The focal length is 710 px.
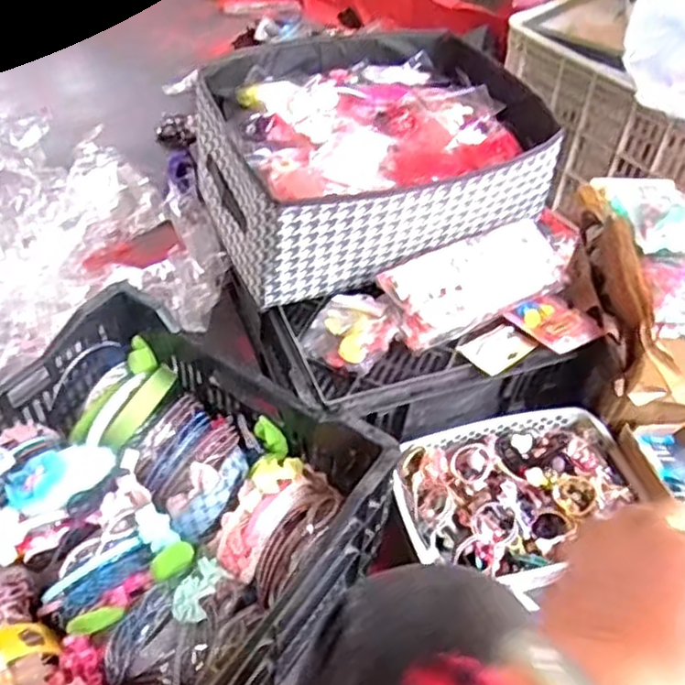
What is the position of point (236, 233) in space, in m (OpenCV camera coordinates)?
(-0.135, -0.139, 0.914)

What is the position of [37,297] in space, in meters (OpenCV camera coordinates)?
(-0.443, -0.066, 1.035)

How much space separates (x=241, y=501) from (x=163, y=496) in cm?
10.0

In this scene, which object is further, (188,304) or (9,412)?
(188,304)

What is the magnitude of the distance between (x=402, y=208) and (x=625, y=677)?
637 mm

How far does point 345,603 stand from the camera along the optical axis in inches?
15.71

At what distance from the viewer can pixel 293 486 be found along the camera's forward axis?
0.769 meters

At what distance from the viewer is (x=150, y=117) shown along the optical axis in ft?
5.213

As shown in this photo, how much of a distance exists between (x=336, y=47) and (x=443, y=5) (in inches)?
33.21

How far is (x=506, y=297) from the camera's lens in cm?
91.9

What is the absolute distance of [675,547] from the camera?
28.3 cm

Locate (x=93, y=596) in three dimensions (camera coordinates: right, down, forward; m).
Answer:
(-0.237, 0.242, 0.679)

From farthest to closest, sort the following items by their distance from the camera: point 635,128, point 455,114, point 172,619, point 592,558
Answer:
point 635,128, point 455,114, point 172,619, point 592,558

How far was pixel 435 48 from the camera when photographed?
1.064m

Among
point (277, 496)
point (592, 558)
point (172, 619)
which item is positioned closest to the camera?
point (592, 558)

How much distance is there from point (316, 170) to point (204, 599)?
0.491 metres

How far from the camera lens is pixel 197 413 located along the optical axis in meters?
0.850

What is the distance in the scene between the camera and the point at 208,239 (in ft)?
3.641

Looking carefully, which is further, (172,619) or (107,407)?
(107,407)

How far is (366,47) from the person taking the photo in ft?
3.557

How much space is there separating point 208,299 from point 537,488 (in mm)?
575

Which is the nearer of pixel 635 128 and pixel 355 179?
pixel 355 179

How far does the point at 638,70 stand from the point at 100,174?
93.5 centimetres
